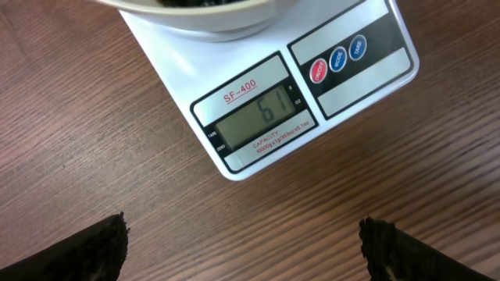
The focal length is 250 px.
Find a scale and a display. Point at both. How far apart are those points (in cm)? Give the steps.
Scale: pixel (266, 88), depth: about 16.2 cm
Display: pixel (268, 110), depth: about 16.5 cm
Difference across the image: about 1.4 cm
Depth difference = 16.5 - 16.2 = 0.3 cm
Total distance = sqrt(difference across the image^2 + depth difference^2) = sqrt(1.4^2 + 0.3^2) = 1.4 cm
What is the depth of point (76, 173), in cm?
18.8
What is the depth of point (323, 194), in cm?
18.9
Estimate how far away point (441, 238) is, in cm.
19.2
